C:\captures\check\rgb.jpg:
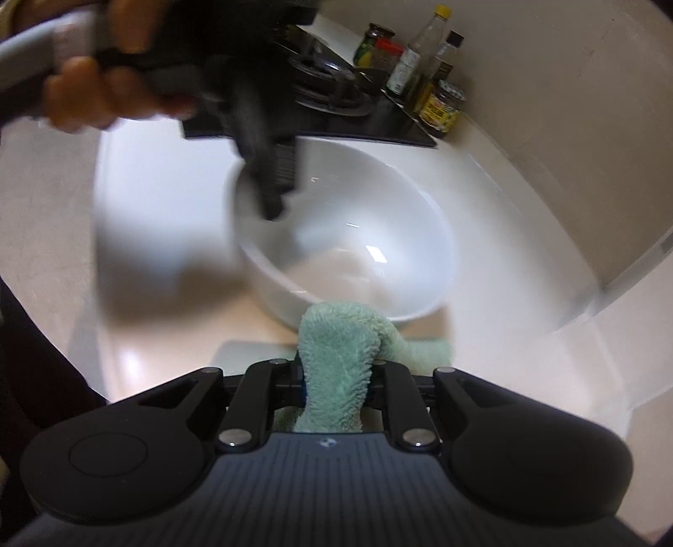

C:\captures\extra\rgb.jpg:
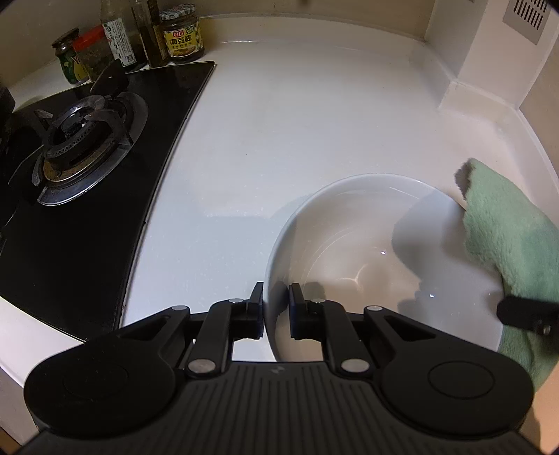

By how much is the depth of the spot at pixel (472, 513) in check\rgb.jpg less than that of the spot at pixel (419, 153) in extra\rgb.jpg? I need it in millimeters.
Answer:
233mm
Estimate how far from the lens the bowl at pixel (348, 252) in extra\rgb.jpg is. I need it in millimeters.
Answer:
185mm
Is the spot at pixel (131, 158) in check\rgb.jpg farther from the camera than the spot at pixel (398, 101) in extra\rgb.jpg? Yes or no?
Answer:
no
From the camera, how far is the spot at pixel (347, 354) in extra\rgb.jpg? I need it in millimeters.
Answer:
64mm
